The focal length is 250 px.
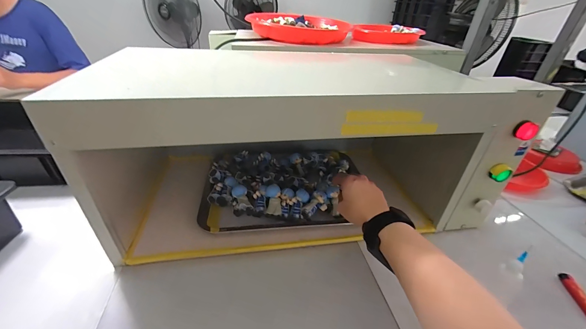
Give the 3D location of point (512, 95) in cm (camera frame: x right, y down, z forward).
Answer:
(31.2, -9.7, 35.8)

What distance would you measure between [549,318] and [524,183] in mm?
379

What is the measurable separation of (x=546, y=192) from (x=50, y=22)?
5.708 ft

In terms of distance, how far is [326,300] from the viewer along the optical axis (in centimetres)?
39.3

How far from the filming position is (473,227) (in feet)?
1.646

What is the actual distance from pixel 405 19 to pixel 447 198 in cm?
216.1

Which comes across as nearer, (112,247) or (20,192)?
(112,247)

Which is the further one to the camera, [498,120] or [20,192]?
[20,192]

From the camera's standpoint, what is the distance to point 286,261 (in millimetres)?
438

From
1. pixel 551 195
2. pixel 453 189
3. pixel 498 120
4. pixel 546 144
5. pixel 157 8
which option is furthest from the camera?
pixel 157 8

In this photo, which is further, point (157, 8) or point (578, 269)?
point (157, 8)

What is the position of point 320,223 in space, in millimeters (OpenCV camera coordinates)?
(53, 112, 481)

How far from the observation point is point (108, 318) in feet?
1.114

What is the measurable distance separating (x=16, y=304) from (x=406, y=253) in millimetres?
523

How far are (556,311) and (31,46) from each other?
1727mm

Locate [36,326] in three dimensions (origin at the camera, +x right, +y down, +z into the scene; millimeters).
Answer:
(-333, 211, 328)

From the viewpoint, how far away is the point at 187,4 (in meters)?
1.844

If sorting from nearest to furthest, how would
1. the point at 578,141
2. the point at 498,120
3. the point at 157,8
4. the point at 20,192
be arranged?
the point at 498,120
the point at 20,192
the point at 578,141
the point at 157,8

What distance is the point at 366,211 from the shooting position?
0.351 meters

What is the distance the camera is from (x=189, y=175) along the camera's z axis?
0.616 metres

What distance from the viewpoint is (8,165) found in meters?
0.548

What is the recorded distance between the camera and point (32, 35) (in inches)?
38.82

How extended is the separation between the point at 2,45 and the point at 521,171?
5.860 feet
